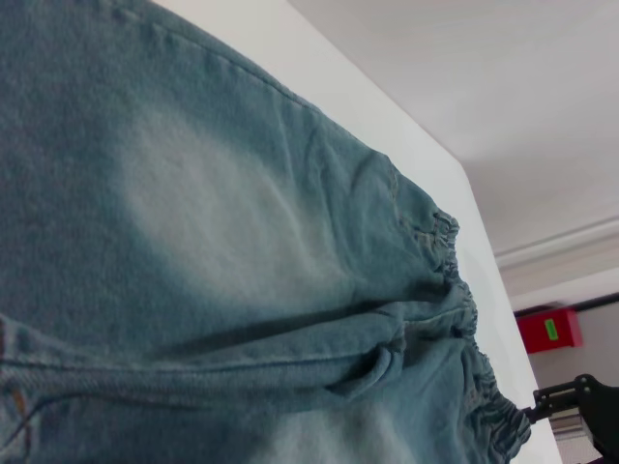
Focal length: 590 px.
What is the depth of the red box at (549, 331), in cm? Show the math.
Actual size ≈ 15.1 cm
Edge pixels: (546, 311), (552, 348)
Size in pixels = sqrt((552 - 546)^2 + (348 - 311)^2) = 37 px
Depth = focal length * actual size / size in pixels = 590 * 15.1 / 37 = 240.8 cm
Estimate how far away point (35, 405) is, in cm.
15.8
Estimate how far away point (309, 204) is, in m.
0.372
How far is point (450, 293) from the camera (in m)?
0.488
